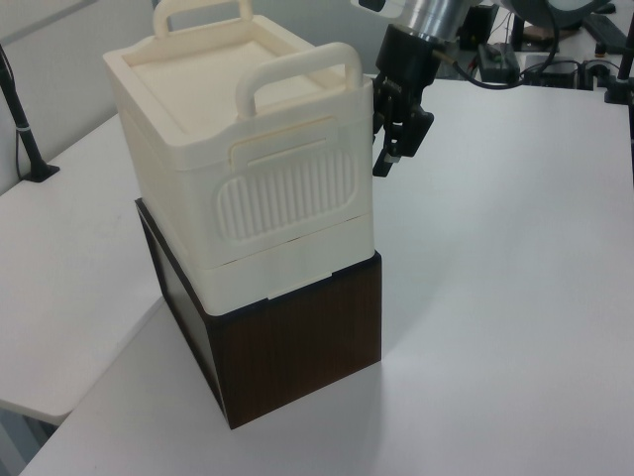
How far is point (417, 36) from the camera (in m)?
0.687
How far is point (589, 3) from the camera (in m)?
0.595
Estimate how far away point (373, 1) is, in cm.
68.7
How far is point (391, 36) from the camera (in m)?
0.699
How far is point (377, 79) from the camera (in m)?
0.764
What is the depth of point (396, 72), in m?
0.701
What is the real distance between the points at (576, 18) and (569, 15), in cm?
1.4
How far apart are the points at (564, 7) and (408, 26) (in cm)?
16.3
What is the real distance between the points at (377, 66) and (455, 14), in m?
0.105
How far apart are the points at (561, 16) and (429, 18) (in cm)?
13.7
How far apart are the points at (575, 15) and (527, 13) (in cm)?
4.6
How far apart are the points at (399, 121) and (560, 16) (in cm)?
21.3
